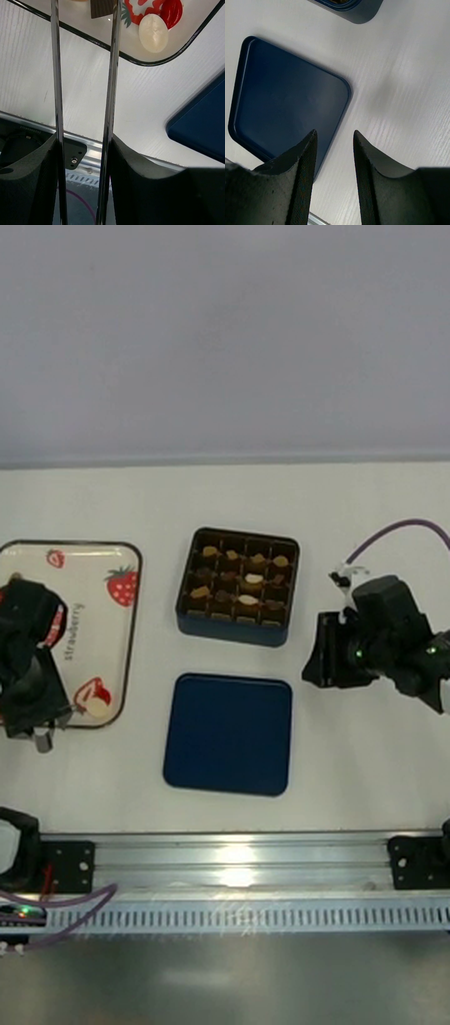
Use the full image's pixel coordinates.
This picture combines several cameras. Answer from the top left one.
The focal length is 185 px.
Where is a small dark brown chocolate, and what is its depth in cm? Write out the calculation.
Position in the image: (101, 7)
Edges: (91, 9), (112, 9)
Span in the image = 112 - 91 = 21 px
Actual span ≈ 2.1 cm
Distance = focal length * actual span / span in the image = 185 * 2.1 / 21 = 18.5 cm
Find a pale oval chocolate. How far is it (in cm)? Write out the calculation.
Position in the image: (153, 32)
Edges: (153, 14), (153, 53)
Span in the image = 53 - 14 = 39 px
Actual span ≈ 3.7 cm
Distance = focal length * actual span / span in the image = 185 * 3.7 / 39 = 17.6 cm
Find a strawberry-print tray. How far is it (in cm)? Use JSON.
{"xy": [200, 28], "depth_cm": 18.3}
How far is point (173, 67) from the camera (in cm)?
22.7
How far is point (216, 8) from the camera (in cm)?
17.2
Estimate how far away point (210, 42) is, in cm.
20.7
